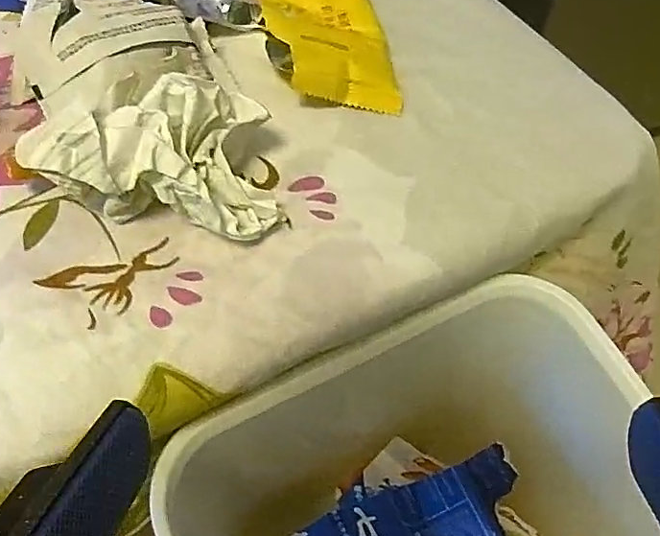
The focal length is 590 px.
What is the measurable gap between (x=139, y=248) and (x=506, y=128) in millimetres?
179

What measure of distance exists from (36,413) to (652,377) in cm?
57.0

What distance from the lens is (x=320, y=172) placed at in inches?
9.86

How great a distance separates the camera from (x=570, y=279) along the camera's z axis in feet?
0.988

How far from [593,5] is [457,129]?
30.1 cm

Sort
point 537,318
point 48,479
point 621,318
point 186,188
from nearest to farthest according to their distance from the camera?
1. point 48,479
2. point 186,188
3. point 537,318
4. point 621,318

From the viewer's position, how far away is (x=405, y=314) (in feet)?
0.797

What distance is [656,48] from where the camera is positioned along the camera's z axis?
1.751ft

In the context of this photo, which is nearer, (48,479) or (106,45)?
(48,479)

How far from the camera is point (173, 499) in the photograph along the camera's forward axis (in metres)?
0.220

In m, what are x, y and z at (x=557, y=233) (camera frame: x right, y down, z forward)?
(0.105, -0.016, 0.260)

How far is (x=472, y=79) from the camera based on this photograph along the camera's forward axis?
0.294 meters

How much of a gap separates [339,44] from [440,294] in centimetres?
13.1

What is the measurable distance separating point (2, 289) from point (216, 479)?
12.9 cm

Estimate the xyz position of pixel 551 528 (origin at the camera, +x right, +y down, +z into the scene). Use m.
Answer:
(0.140, 0.172, 0.339)

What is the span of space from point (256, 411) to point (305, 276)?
0.062m

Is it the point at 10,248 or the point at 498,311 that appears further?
the point at 498,311

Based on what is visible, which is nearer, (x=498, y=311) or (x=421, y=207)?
(x=421, y=207)

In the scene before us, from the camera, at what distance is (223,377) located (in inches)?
7.95

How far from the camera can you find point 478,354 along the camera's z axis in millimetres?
318

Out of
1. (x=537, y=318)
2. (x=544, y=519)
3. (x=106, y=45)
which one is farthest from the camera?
(x=544, y=519)

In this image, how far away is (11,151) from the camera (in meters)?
0.249

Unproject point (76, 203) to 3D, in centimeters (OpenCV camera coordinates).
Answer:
(-10.8, -2.6, 23.3)
